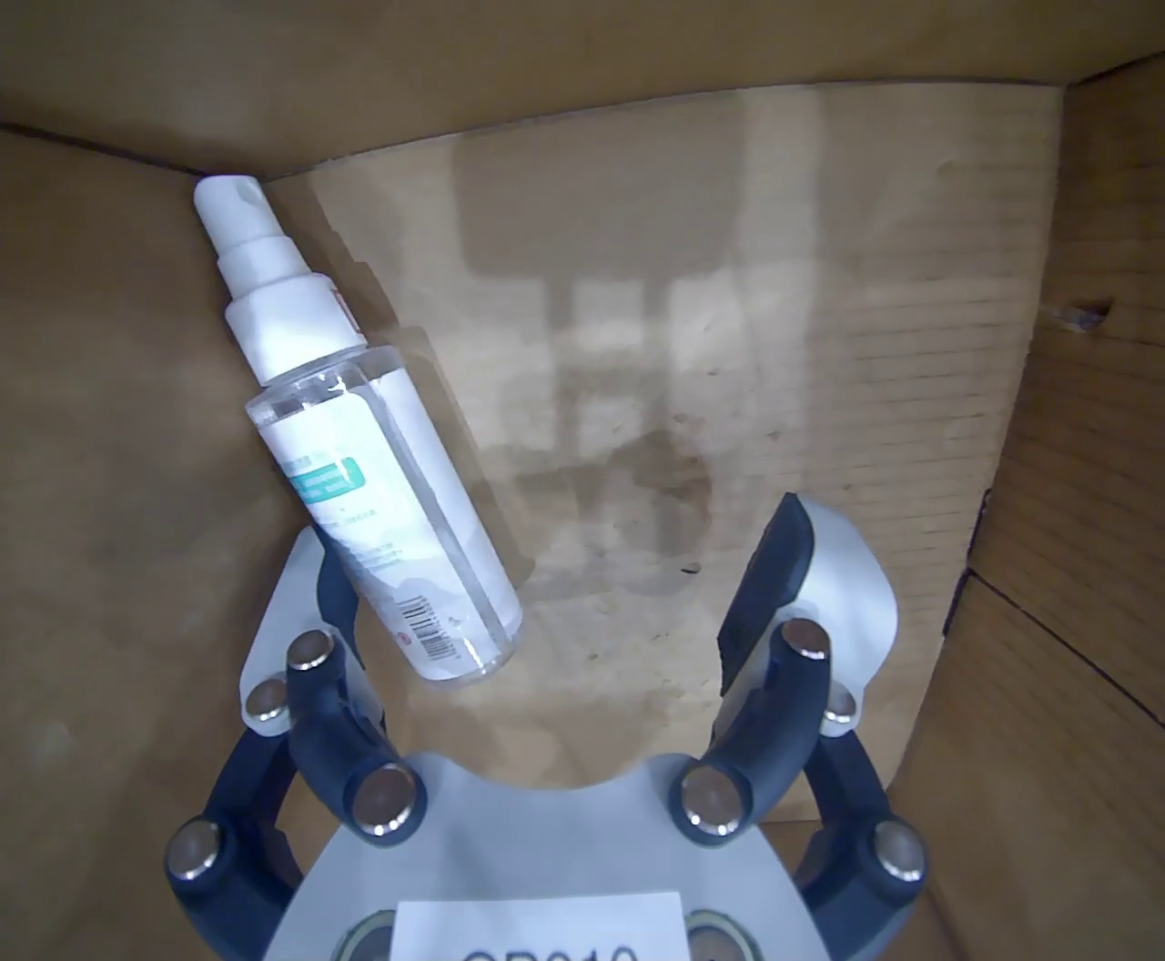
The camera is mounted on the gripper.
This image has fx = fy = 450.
From this photo, how wide is the bottle?
[1] 19 mm
[2] 39 mm
[2] 39 mm
length the bottle please
[1] 73 mm
[2] 150 mm
[3] 105 mm
[4] 215 mm
[2] 150 mm
What's the depth of the bottle in this frame?
[1] 494 mm
[2] 106 mm
[3] 229 mm
[2] 106 mm
